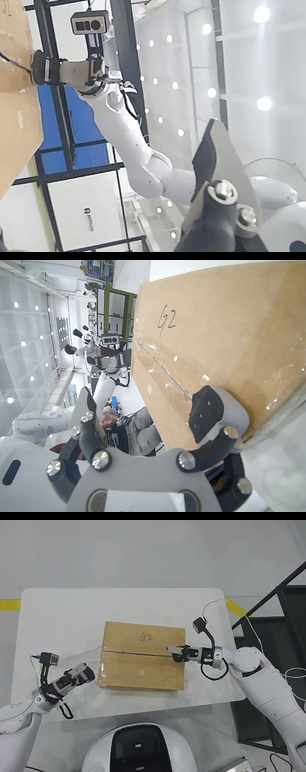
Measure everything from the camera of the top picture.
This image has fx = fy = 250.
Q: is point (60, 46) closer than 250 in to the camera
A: yes
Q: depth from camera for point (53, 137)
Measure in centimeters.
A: 281.1 cm
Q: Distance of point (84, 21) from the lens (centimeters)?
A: 41.5 cm
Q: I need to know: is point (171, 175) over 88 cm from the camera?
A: no
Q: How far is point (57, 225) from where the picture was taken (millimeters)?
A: 3406 mm
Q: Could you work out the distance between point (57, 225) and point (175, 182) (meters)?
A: 3.343 m
